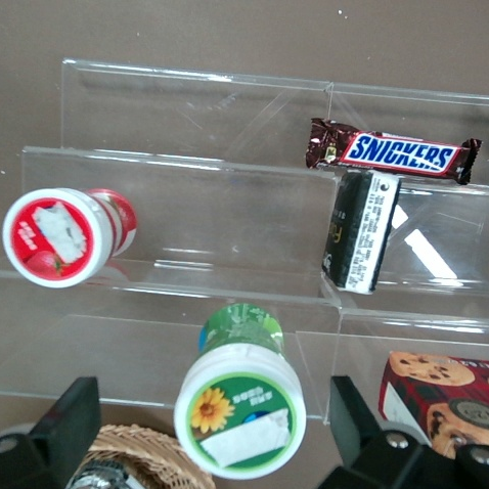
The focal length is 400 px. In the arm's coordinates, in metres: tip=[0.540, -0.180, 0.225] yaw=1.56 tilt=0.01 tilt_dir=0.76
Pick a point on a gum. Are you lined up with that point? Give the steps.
Gum: pixel (238, 400)
Where the gripper would land: (217, 374)
Offset right in the image: about 0.009 m
Offset up in the image: about -0.011 m
Image right, in the arm's axes = (cos(yaw), sin(yaw)) = (cos(1.56), sin(1.56)) = (0.011, 1.000)
Image up, in the arm's axes = (-sin(yaw), cos(yaw)) = (-1.000, 0.011)
Move = offset right * image right + offset up * image up = 0.009 * (0.011, 1.000) + (-0.011) * (-1.000, 0.011) = (0.011, 0.009) m
Goal = tip + move = (0.540, -0.180) + (0.011, 0.009) = (0.551, -0.171) m
Distance to move = sqrt(0.011^2 + 0.009^2) = 0.014 m
Lined up (within 0.02 m)? 0.014 < 0.02, so yes
